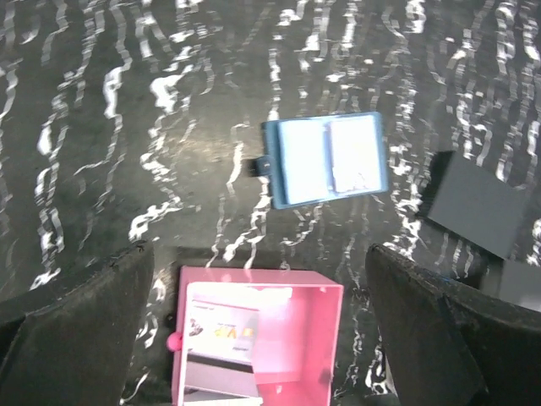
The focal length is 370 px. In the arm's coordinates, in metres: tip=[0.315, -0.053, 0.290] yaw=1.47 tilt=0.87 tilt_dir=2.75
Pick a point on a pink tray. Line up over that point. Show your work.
Pink tray: pixel (296, 296)
Where the gripper would land: (181, 208)
Error right in the image ≈ 0.139 m
Error up in the image ≈ -0.113 m
Image right, in the arm's axes = (cos(yaw), sin(yaw)) = (cos(1.47), sin(1.47)) = (0.101, 0.995)
Image up, in the arm's axes = (-sin(yaw), cos(yaw)) = (-0.995, 0.101)
Move = error right × image right + error up × image up = 0.139 × (0.101, 0.995) + (-0.113) × (-0.995, 0.101) = (0.126, 0.127) m
Target = tip + move = (0.315, -0.053) + (0.126, 0.127) = (0.441, 0.074) m
Distance to move = √(0.126² + 0.127²) = 0.179 m
Lined up to begin with (within 0.02 m)? 0.179 ≥ 0.02, so no
